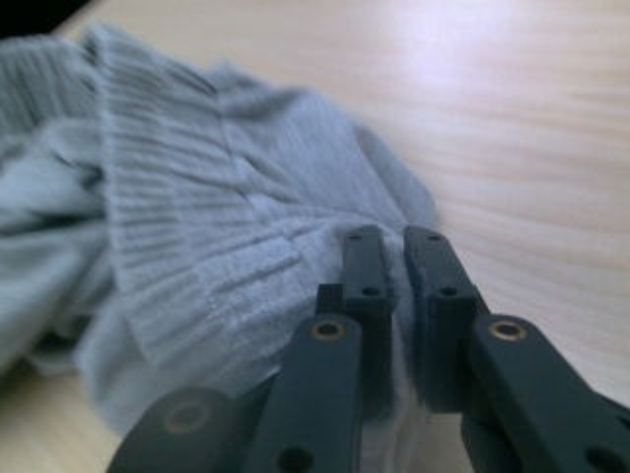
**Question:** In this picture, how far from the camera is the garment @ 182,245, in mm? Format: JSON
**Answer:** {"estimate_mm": 145}

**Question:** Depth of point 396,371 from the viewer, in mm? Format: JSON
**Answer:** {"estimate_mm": 87}

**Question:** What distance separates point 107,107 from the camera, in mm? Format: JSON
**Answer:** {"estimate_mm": 162}

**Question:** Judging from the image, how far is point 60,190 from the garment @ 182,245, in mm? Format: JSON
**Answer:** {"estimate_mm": 54}

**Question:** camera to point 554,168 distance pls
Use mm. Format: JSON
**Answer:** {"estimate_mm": 163}

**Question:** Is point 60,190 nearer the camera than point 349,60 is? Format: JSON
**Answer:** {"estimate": true}

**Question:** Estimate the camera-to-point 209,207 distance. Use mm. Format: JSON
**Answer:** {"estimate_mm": 159}

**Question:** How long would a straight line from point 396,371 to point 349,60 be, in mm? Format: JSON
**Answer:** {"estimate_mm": 215}

